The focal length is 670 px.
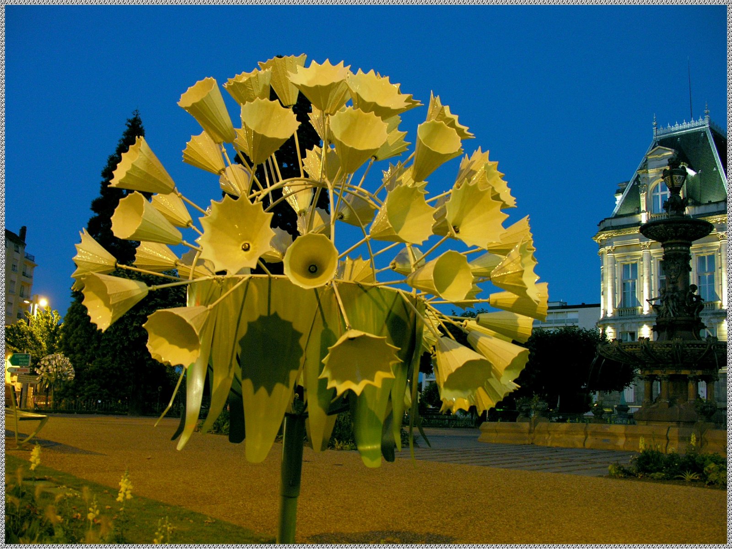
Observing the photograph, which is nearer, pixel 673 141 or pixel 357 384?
pixel 357 384

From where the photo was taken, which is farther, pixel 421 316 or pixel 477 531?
pixel 477 531

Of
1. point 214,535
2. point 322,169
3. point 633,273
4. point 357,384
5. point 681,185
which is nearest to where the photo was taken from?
point 357,384

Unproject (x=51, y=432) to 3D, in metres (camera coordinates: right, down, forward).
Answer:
(-8.29, 4.17, 17.62)

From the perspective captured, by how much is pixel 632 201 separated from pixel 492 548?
55039 millimetres

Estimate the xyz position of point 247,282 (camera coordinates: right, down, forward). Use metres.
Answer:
(-0.44, 0.03, 2.47)

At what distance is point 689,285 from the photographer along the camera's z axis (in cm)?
2022

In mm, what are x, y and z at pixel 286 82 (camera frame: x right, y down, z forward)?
(-382, -922, 3197)

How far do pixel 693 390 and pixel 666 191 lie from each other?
35720 millimetres

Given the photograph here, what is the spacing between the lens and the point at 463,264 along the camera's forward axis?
93.4 inches

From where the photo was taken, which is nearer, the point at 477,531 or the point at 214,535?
the point at 214,535

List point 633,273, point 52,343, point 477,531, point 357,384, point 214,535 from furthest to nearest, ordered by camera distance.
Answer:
point 633,273 → point 52,343 → point 477,531 → point 214,535 → point 357,384

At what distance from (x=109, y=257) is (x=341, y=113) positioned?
122cm

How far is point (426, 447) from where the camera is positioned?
1841cm

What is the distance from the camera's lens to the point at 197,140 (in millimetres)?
3023

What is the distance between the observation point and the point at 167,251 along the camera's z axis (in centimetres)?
289

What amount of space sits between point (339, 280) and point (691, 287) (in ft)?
66.8

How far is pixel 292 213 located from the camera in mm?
21531

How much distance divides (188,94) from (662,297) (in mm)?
20447

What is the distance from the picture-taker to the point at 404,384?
281 centimetres

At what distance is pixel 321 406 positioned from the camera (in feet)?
8.64

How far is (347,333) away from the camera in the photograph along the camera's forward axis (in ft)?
7.05

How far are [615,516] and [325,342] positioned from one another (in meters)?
6.72
